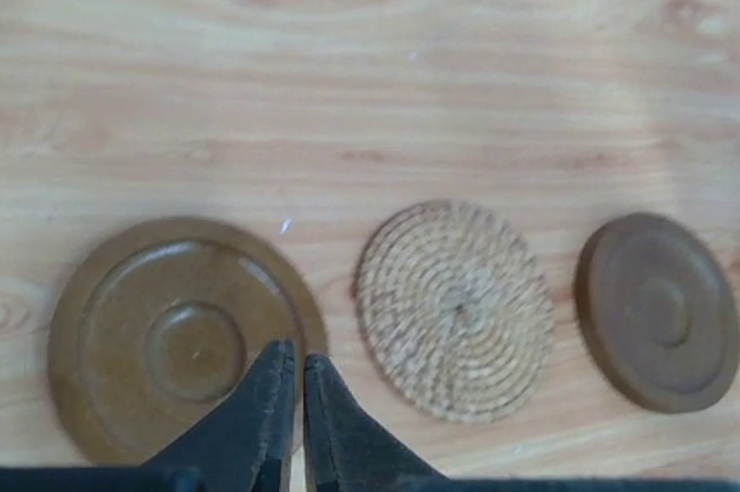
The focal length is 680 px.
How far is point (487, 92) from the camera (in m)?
0.366
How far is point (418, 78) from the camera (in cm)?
35.2
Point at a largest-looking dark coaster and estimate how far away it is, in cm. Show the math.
Position in the image: (163, 317)
Edges: (53, 392), (284, 259)
Span in the image = √((284 - 53)² + (392 - 259)²) = 267 px
Actual span ≈ 10.4 cm
Distance from the camera = focal length × actual span / span in the image = 680 × 10.4 / 267 = 26.5 cm
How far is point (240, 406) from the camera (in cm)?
10.6
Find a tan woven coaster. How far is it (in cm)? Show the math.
Position in the image: (456, 312)
Edges: (405, 210), (507, 414)
Span in the image = √((507 - 405)² + (414 - 210)²) = 228 px
Actual span ≈ 10.6 cm
Distance from the camera = focal length × actual span / span in the image = 680 × 10.6 / 228 = 31.6 cm
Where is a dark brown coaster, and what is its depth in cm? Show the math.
Position in the image: (654, 295)
Edges: (633, 216), (682, 411)
Span in the image = √((682 - 633)² + (411 - 216)²) = 201 px
Actual span ≈ 10.6 cm
Distance from the camera = focal length × actual span / span in the image = 680 × 10.6 / 201 = 35.9 cm
